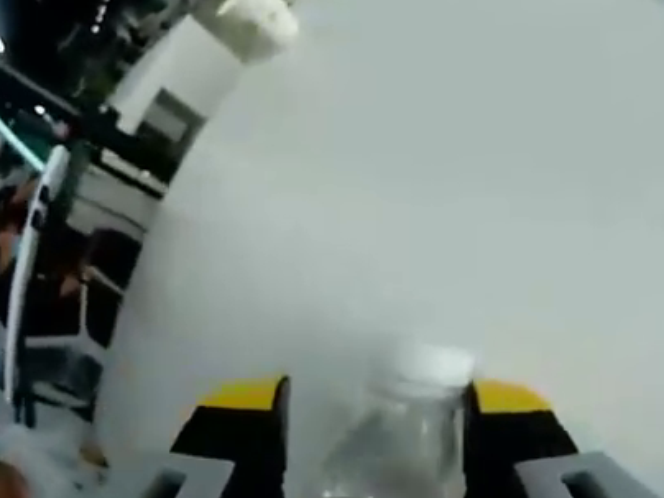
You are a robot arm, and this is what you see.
how far between pixel (498,301) and pixel (554,229)
In millimetres, please. 39 mm
Which one is closer up, pixel (130,45) or pixel (554,229)? pixel (554,229)
Please report the distance between the lens and pixel (525,375). In millimetres, please. 112 mm
